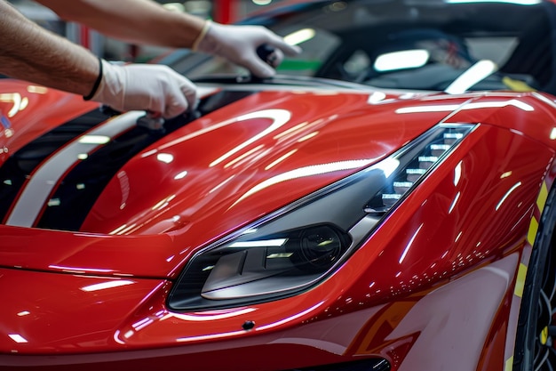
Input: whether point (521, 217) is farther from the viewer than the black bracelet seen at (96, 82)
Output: No.
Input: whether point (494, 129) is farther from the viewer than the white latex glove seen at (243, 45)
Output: No.
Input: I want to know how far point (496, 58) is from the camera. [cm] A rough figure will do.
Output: Around 245 cm.
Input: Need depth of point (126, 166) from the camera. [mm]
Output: Point (126, 166) sits about 1924 mm away.
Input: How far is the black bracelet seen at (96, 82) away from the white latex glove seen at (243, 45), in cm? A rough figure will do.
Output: 49 cm or so.
